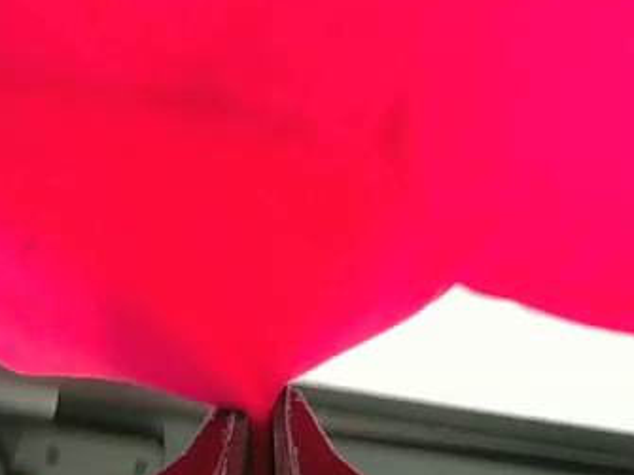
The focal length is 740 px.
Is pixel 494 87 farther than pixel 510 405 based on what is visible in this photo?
No

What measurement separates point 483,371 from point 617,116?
0.133 meters

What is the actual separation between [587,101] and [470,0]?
0.222ft

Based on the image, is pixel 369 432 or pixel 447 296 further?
pixel 369 432

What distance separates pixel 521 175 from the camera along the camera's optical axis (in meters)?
0.294

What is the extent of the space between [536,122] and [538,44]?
0.028 m

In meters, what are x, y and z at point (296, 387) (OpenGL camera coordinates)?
(-0.010, -0.070, -0.344)

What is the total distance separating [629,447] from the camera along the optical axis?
40.3 centimetres

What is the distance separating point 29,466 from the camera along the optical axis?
320 mm

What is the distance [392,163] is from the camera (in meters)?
0.269

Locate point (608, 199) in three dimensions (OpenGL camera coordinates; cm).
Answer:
(11.7, 1.5, -31.0)

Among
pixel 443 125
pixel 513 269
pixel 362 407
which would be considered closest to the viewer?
pixel 443 125

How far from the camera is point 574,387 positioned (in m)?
0.377

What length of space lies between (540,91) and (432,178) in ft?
0.164

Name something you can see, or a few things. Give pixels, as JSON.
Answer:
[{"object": "cloth", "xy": [275, 101]}]

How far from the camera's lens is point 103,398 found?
0.326 m

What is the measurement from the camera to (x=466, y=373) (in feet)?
1.179

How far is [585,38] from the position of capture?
279 millimetres
